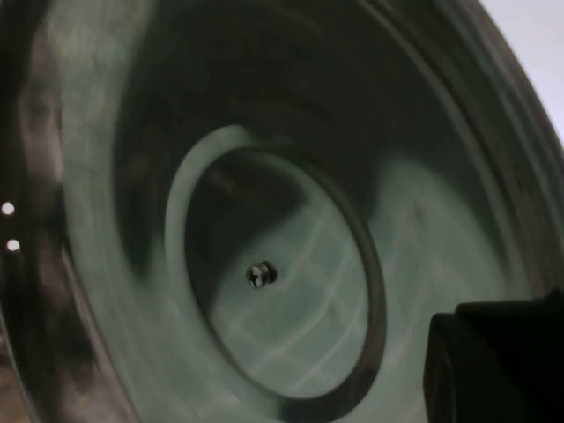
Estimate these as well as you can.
Prompt: The surface at [511, 388] or the surface at [466, 320], farther from camera? Tell me briefly.
Response: The more distant is the surface at [466, 320].

Prompt: Is the surface at [504, 404] more remote from the camera than the surface at [450, 331]? Answer yes or no.
Response: no

Prompt: Which is closest to the camera between the surface at [485, 395] and the surface at [438, 327]? Tell me briefly.
Response: Looks like the surface at [485, 395].

Prompt: Depth to the surface at [448, 332], please. No need to be exact. Tell me briefly.
Response: Estimated at 10 centimeters.

Prompt: What distance is there between the surface at [485, 395] and the surface at [450, 331]? No need to be exact. Tell me briefly.
Response: It comes to 2 centimeters.

